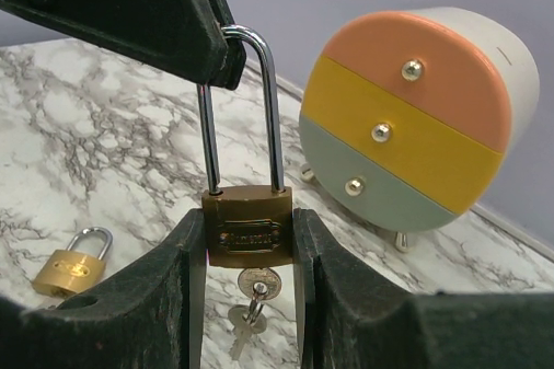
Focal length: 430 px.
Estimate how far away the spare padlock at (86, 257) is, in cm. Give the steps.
Actual size ≈ 8.1 cm
Endpoints: (43, 294), (112, 237)
Size in the image = √((112 - 43)² + (294 - 237)²) = 89 px
Depth = focal length × actual size / size in the image = 430 × 8.1 / 89 = 39.1 cm
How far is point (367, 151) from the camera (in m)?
0.486
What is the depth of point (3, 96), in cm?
57.1
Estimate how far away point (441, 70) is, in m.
0.409
